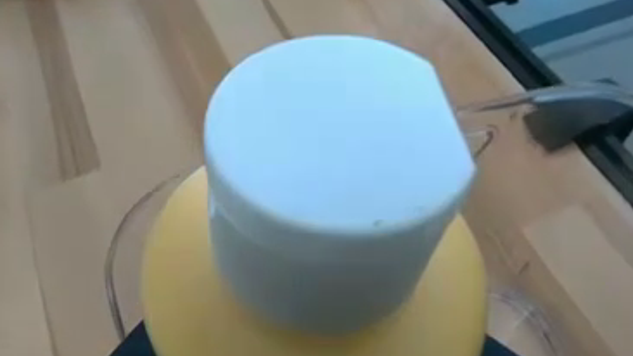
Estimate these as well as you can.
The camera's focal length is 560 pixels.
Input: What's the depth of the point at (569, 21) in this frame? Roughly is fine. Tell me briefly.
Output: About 1795mm from the camera.
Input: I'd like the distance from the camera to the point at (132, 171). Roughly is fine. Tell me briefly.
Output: The depth is 295mm.
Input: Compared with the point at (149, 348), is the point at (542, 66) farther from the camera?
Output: Yes.
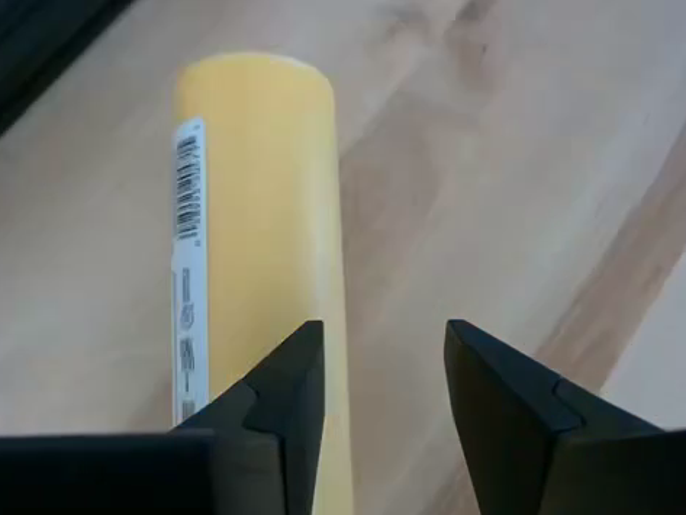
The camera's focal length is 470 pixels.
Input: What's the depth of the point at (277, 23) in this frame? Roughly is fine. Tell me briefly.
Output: About 181mm from the camera.
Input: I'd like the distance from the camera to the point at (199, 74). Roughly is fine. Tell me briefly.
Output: The depth is 126mm.
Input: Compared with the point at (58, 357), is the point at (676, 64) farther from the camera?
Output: Yes.
